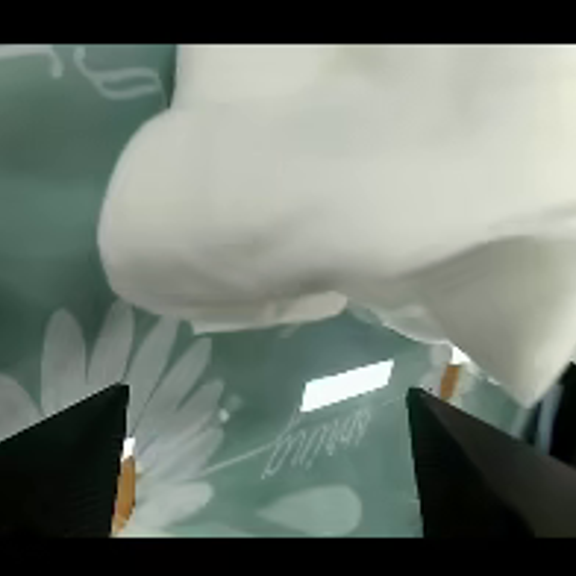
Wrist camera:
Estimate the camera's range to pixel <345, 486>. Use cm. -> 35.8
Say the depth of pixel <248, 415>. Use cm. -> 26.0
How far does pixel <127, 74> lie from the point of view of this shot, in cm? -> 17.3
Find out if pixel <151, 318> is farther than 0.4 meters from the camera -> no
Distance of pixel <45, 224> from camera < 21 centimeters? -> yes
